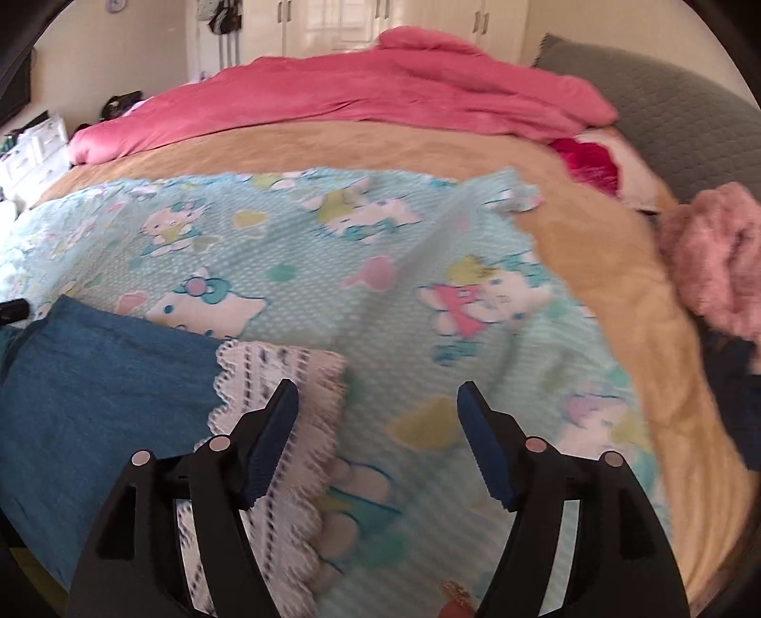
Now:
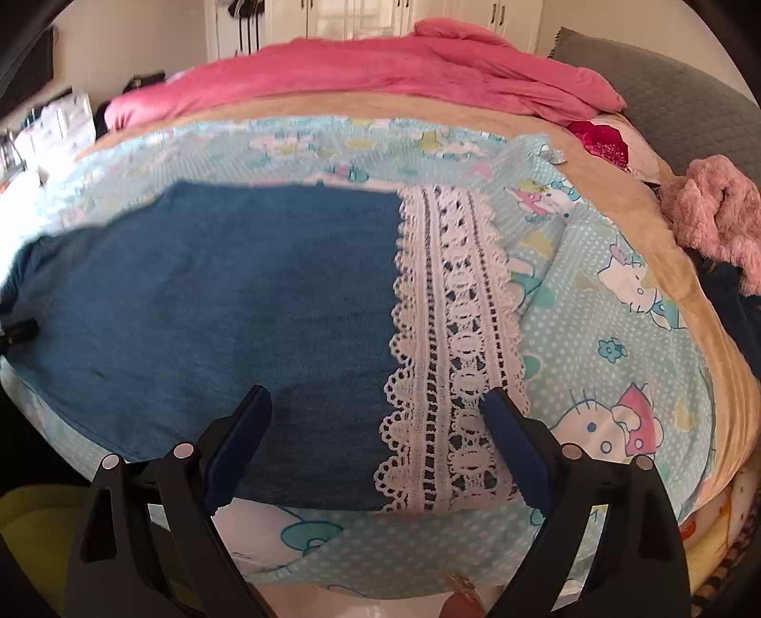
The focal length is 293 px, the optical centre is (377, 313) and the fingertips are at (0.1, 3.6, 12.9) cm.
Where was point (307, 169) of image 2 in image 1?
[174, 273]
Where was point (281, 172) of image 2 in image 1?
[150, 279]
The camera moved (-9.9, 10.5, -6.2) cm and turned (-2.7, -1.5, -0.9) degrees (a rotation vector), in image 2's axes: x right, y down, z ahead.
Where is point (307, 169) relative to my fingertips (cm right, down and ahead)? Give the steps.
In image 1: (174, 273)
Lens distortion: too large to triangulate
Depth ≈ 27.5 cm
Right of the camera ≈ -7.4 cm
Down from the camera ≈ -15.1 cm
Offset = (right, down, depth) - fingertips = (-7.4, -15.1, 27.5) - (0.1, 3.6, 12.9) = (-7.5, -18.7, 14.6) cm
If I closed now, would that point be between the fingertips? no
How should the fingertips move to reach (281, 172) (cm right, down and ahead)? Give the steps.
In image 1: (150, 279)
Lens distortion: too large to triangulate
Depth ≈ 27.1 cm
Right of the camera ≈ -10.1 cm
Down from the camera ≈ -14.9 cm
Offset = (right, down, depth) - fingertips = (-10.1, -14.9, 27.1) - (0.1, 3.6, 12.9) = (-10.2, -18.5, 14.2) cm
If I closed now, would that point be between the fingertips? no
